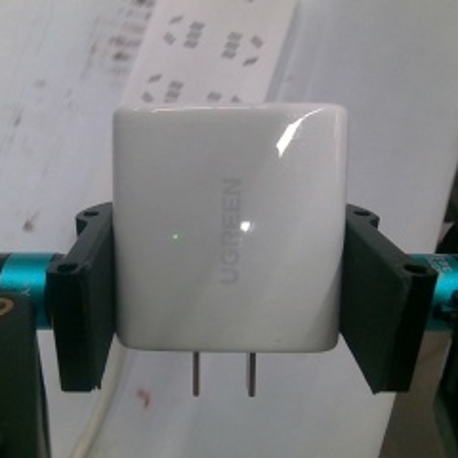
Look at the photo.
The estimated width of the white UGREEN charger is 2.0 inches.
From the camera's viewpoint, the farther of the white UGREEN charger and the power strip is the power strip.
